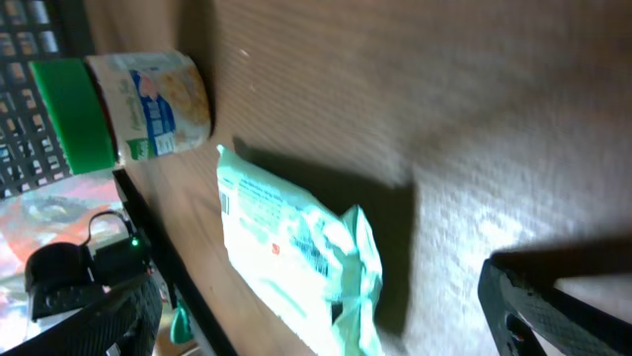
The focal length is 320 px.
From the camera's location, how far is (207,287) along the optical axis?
366mm

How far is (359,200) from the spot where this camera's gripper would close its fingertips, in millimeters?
46

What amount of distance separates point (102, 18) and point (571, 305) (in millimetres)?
468

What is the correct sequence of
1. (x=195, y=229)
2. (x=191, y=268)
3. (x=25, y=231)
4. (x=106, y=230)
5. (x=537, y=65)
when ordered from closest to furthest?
1. (x=537, y=65)
2. (x=195, y=229)
3. (x=191, y=268)
4. (x=25, y=231)
5. (x=106, y=230)

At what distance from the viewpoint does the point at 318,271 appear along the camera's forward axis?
12.3 centimetres

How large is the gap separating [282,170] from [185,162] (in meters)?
0.158

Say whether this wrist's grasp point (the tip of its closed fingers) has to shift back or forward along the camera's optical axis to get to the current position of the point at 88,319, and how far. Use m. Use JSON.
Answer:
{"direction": "back", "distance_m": 0.031}

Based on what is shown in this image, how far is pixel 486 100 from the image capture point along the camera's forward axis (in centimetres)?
8.1

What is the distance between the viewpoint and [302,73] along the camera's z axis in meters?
0.131

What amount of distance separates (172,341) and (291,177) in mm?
392

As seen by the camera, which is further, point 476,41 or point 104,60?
point 104,60

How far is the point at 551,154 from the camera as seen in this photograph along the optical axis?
7.4 centimetres

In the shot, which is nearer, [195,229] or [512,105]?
[512,105]

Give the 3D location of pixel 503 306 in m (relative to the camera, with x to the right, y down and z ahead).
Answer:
(0.048, 0.033, 0.080)

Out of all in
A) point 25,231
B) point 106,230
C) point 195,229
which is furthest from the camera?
point 106,230

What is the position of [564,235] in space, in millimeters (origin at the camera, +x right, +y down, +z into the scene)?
(61, 14, 76)

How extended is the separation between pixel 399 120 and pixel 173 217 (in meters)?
0.359

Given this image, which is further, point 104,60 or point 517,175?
point 104,60

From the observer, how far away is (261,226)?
147 mm

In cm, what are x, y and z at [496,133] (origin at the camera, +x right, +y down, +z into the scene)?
(4.7, -1.1, 8.1)

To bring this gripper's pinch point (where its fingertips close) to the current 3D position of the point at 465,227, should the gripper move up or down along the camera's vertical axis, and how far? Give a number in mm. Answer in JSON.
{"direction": "up", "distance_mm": 19}

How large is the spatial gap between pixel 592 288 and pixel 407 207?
0.051 m

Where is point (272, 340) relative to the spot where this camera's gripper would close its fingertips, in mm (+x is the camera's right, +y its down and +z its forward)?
(-32, 96, 159)

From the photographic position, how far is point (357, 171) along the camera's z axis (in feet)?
0.404

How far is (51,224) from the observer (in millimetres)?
941

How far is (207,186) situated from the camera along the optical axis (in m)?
0.260

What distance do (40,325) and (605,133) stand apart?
0.552m
